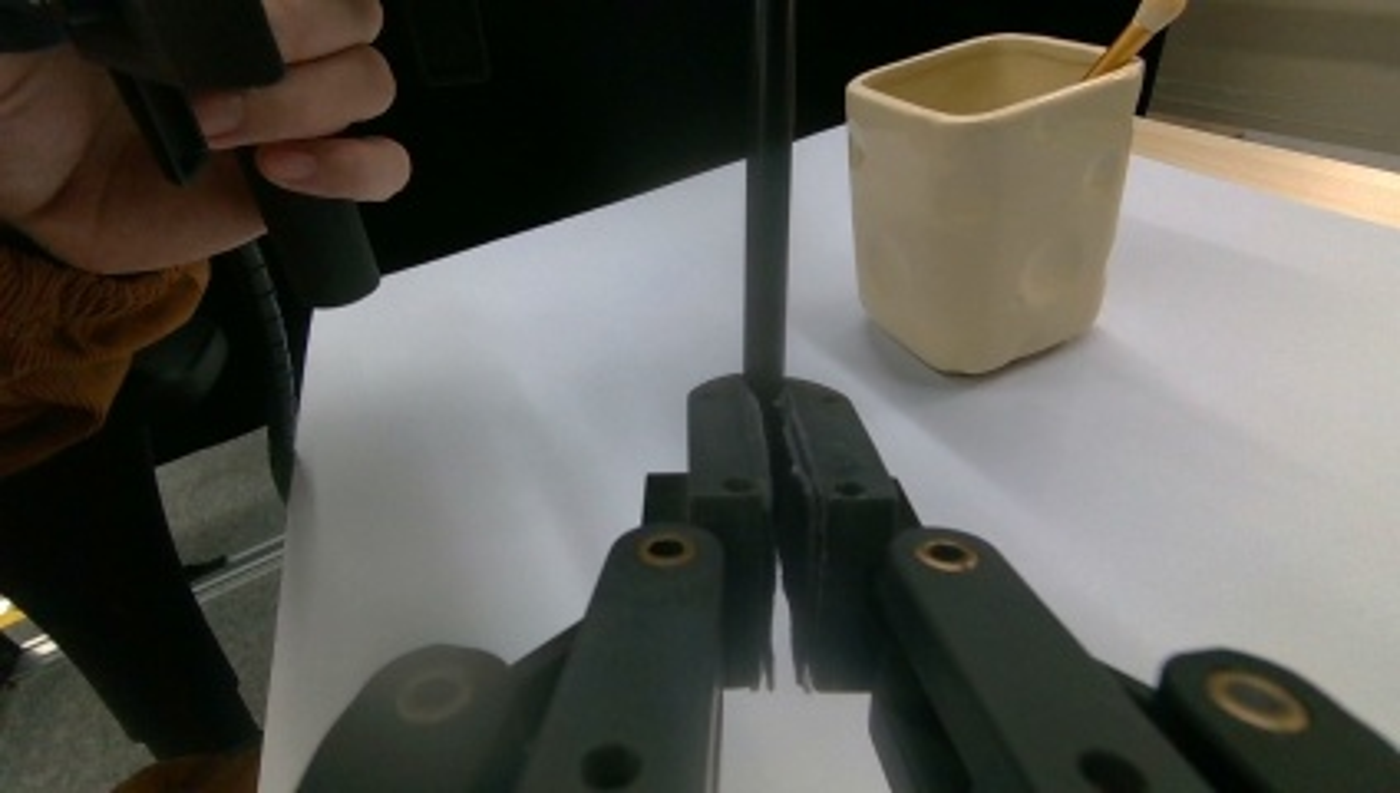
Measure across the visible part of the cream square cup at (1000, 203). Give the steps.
Physical size ≈ 9.6 cm
Edge pixels: (853, 203), (1117, 203)
Size in the image = 1117 − 853 = 264 px
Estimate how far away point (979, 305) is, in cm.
27.0
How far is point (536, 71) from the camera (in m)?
0.79
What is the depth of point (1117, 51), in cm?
24.1
